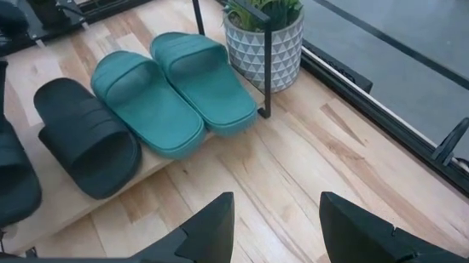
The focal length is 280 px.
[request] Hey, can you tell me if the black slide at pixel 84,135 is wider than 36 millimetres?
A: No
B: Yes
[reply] B
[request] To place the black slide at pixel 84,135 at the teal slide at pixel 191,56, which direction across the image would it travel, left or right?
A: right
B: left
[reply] A
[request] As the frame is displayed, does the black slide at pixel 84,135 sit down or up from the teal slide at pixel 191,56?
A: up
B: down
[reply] B
